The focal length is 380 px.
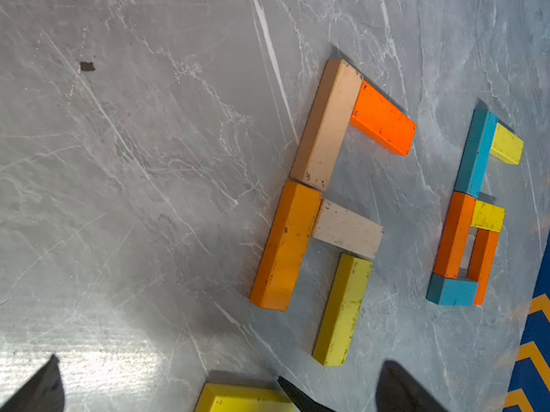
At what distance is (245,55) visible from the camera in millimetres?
237

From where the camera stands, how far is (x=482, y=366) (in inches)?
24.81

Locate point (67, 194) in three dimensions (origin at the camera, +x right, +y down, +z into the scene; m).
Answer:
(-0.107, -0.006, 0.183)

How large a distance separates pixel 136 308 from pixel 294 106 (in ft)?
0.546

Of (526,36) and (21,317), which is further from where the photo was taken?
(526,36)

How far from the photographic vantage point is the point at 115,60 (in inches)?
7.25

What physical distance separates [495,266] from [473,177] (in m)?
0.195

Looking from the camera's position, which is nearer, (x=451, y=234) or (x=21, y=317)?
(x=21, y=317)

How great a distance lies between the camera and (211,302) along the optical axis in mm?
261

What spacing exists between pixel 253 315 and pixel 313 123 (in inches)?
5.54

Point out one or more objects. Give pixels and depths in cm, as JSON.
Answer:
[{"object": "orange block", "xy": [383, 125], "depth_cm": 32.6}, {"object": "pale block", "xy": [326, 122], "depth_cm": 27.9}, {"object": "pale bar", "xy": [346, 232], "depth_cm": 32.0}, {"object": "amber block", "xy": [284, 246], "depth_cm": 27.6}]

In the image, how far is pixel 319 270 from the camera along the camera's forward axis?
1.086 feet

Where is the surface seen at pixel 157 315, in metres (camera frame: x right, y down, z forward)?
(-0.074, 0.063, 0.235)

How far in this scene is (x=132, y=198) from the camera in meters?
0.207

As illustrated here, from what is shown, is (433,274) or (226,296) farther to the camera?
(433,274)

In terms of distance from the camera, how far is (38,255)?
7.10 inches

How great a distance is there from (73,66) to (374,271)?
0.314 meters

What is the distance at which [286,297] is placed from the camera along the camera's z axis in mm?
289
